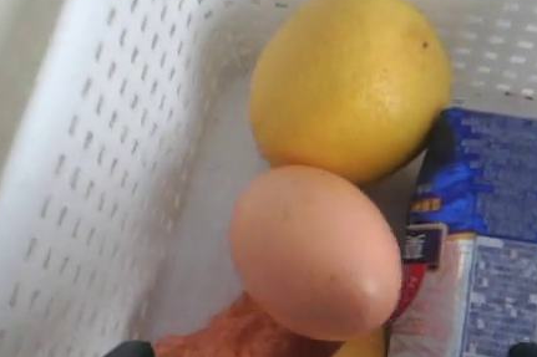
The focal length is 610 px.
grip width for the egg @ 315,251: 5.3 centimeters.
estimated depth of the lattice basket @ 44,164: 13.7 centimeters.
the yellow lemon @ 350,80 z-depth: 17.0 centimeters.
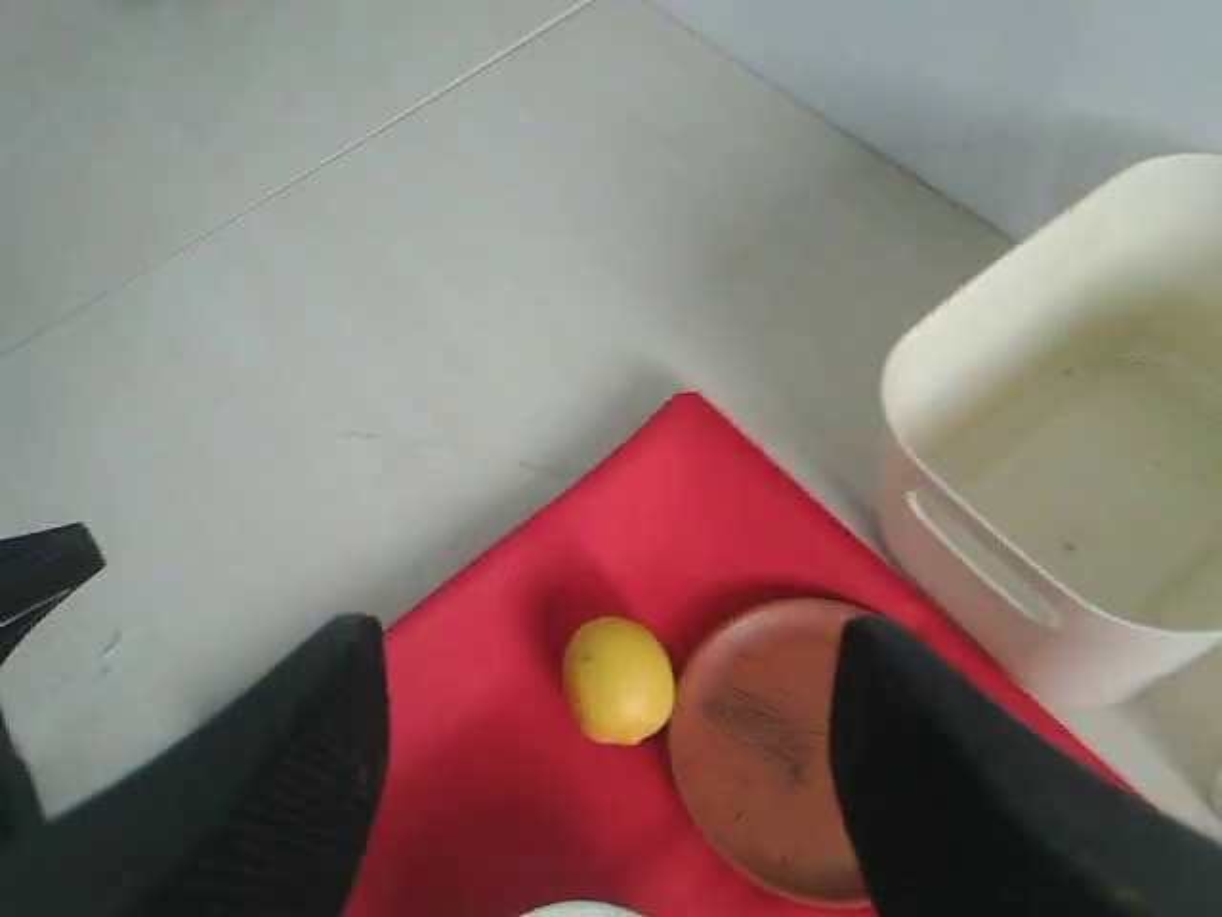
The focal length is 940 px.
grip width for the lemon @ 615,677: 5.7 centimeters.
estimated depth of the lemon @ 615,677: 47.3 centimeters.
